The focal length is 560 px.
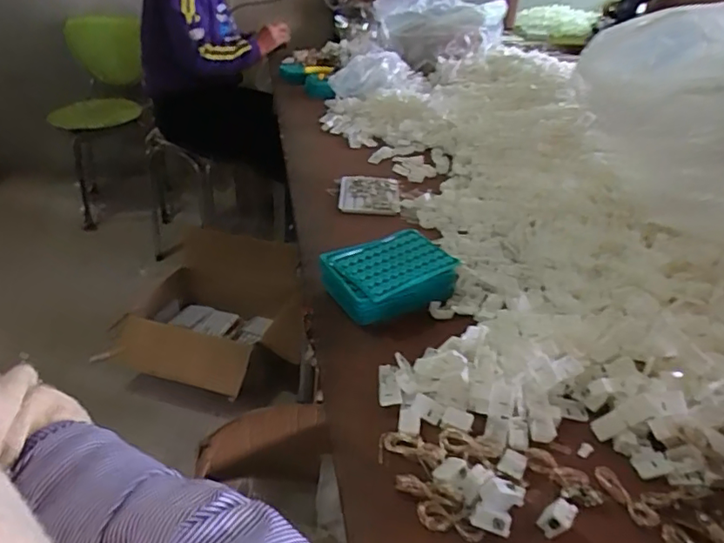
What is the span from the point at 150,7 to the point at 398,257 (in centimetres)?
168.3

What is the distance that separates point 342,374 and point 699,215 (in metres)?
0.41

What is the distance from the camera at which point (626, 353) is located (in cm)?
54.2

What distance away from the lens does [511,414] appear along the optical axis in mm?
490

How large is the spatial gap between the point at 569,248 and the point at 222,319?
1239 mm

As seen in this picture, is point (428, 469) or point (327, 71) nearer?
point (428, 469)

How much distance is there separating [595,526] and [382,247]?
1.219 ft

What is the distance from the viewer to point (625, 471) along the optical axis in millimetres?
473

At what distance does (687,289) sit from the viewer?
580 millimetres

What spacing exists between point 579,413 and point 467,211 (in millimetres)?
393

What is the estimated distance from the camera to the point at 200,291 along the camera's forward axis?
78.40 inches

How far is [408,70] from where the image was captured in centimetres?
162.1

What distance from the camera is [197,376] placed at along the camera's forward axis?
57.00 inches

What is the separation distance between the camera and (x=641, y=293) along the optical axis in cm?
58.7

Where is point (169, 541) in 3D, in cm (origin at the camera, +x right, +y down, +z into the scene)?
(-8.9, 12.5, 25.9)

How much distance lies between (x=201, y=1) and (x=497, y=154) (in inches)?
50.27

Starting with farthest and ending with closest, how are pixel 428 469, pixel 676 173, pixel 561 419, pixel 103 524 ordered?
pixel 676 173 → pixel 561 419 → pixel 428 469 → pixel 103 524

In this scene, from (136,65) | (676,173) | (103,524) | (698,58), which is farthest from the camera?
(136,65)

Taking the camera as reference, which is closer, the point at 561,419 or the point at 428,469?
the point at 428,469

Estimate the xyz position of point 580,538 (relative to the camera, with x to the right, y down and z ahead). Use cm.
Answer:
(16.0, 19.4, 41.0)

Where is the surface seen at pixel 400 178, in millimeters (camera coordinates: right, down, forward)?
(70, -166, 1009)

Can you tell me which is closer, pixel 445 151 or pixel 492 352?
pixel 492 352

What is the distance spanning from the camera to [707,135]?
0.58m
